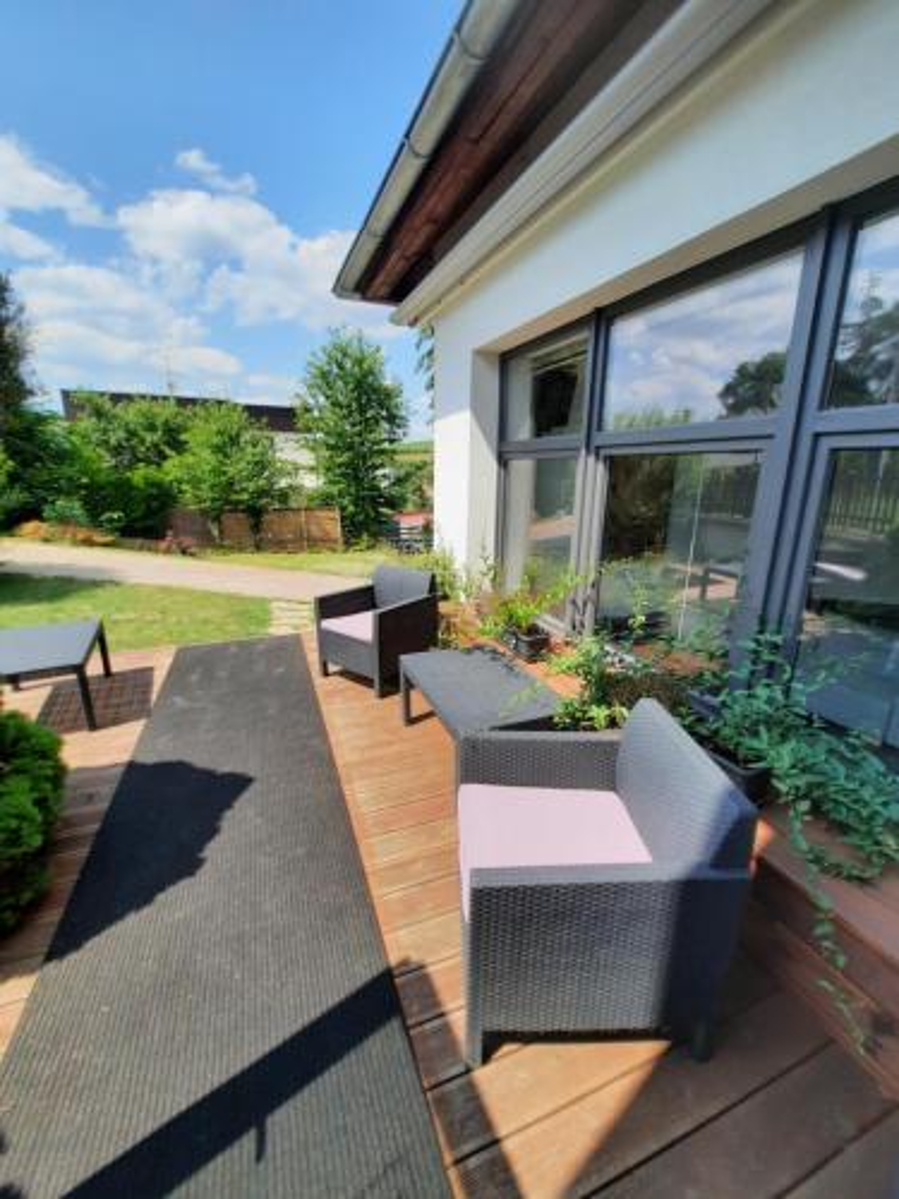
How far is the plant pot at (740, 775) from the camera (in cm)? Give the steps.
Edge pixels: (704, 746), (761, 809)
Real span ≈ 32.2 cm
Apparent span = √((761 − 704)² + (809 − 746)²) = 85 px
Focal length ≈ 490 px
Distance = focal length × real span / apparent span = 490 × 32.2 / 85 = 185.6 cm
